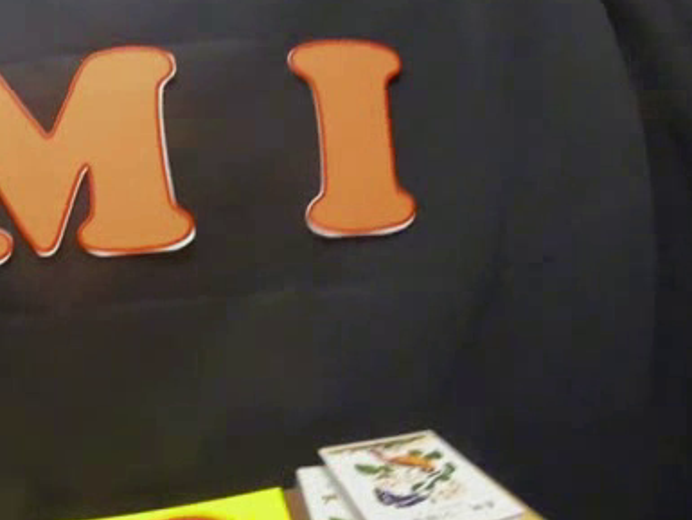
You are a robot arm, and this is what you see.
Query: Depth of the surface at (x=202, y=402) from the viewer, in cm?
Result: Somewhere near 76.2 cm.
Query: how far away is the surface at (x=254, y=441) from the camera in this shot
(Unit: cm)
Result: Close to 78.5 cm.
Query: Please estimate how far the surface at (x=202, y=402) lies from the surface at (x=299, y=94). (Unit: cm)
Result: About 49.7 cm.
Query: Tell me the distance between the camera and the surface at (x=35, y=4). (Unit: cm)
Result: The surface at (x=35, y=4) sits about 66.9 cm away.
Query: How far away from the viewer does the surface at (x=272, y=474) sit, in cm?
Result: Depth: 79.4 cm.
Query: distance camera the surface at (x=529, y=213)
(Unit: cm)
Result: Somewhere near 89.2 cm.
